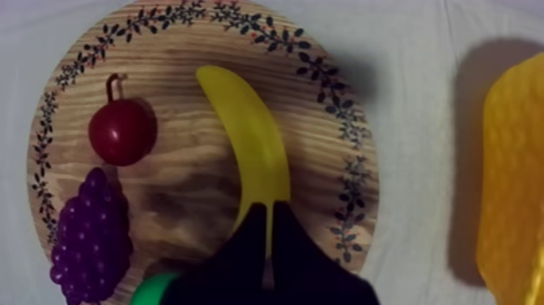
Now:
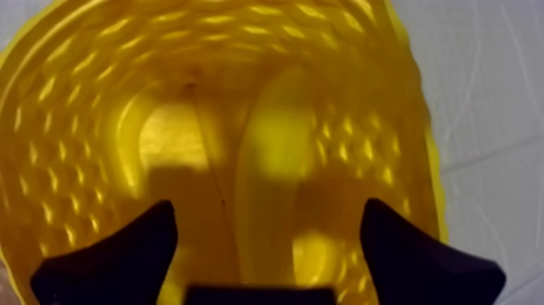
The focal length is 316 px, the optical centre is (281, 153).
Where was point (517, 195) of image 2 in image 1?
out of view
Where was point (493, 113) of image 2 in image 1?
out of view
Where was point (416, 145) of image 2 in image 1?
out of view
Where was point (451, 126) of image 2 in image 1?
out of view
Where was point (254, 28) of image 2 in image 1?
out of view
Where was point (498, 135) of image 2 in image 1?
out of view
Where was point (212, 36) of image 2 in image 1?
out of view
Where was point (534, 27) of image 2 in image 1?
out of view
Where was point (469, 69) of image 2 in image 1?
out of view
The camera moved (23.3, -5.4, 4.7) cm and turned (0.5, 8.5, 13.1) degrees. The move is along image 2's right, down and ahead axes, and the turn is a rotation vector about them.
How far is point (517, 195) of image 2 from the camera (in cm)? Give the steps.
Same point in image 1: out of view, so can't triangulate
Depth ≈ 24.5 cm
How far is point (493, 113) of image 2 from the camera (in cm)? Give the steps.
Same point in image 1: out of view, so can't triangulate
Depth ≈ 23.7 cm
